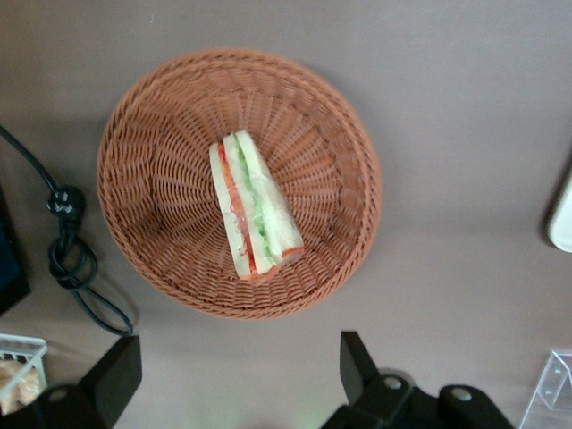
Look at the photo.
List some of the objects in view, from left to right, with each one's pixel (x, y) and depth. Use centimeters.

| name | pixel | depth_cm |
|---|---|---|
| dark blue box | [13, 285] | 43.8 |
| white plastic object | [30, 351] | 51.0 |
| black cable | [67, 203] | 40.7 |
| brown wicker basket | [158, 201] | 40.9 |
| wrapped sandwich | [262, 233] | 30.6 |

